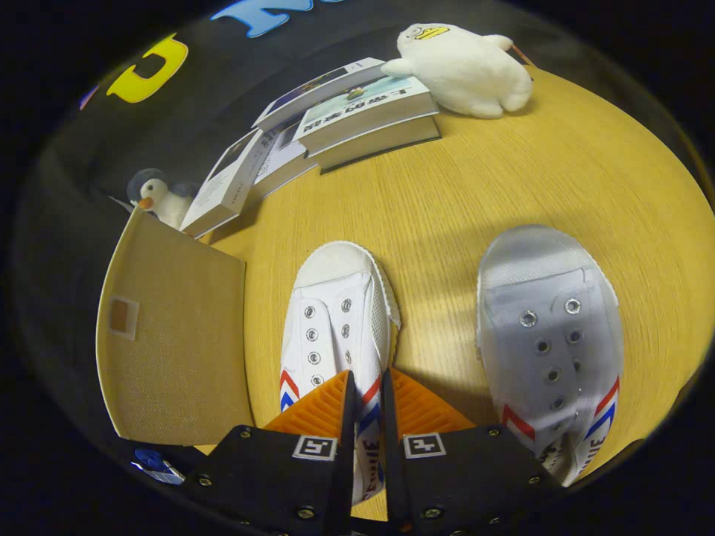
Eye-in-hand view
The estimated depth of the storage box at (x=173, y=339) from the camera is 6.9 in.
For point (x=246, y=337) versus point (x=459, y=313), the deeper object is point (x=246, y=337).
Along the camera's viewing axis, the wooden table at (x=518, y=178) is 6.6 in out.
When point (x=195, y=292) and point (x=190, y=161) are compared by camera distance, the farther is point (x=190, y=161).
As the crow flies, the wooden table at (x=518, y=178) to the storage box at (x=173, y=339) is 14.2 in.
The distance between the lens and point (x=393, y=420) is 3.2 in.
